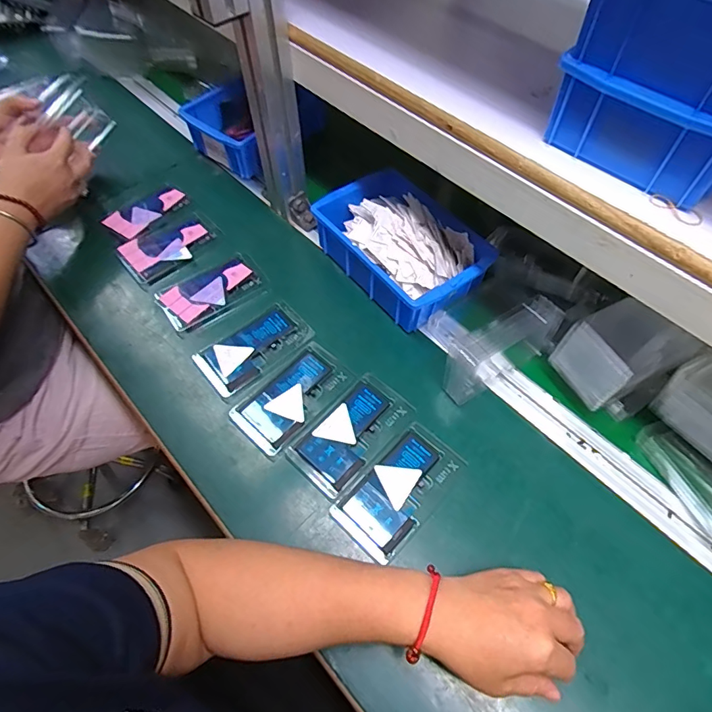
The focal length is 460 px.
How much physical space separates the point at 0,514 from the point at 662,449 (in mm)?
1354

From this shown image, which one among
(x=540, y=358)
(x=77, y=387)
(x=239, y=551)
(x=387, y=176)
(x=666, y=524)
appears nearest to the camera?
(x=239, y=551)

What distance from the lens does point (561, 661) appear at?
331mm

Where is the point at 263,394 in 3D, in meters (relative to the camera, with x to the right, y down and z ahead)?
(-0.100, 0.042, 0.500)

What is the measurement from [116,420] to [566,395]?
63.3cm

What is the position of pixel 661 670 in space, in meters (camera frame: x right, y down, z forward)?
(0.251, 0.259, 0.381)

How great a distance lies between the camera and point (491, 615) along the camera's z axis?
1.095ft

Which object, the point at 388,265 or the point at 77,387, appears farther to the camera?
the point at 77,387

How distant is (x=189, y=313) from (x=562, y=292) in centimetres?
44.2

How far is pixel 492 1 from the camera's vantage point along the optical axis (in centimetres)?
59.4

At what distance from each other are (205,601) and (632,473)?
41.6cm

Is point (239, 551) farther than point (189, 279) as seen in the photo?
No

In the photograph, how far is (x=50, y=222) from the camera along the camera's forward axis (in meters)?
0.612

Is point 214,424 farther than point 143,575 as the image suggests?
Yes

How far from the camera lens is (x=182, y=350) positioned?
0.545 meters

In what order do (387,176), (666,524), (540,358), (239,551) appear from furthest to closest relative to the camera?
(387,176), (540,358), (666,524), (239,551)

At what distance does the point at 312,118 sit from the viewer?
0.682 metres

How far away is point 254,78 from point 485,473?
18.81 inches

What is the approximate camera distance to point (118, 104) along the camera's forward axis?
0.715m

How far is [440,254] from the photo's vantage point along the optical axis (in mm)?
533

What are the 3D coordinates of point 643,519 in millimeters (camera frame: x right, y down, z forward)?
(278, 158, 448)

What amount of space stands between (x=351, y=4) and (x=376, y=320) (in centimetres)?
36.1

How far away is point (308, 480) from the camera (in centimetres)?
45.3
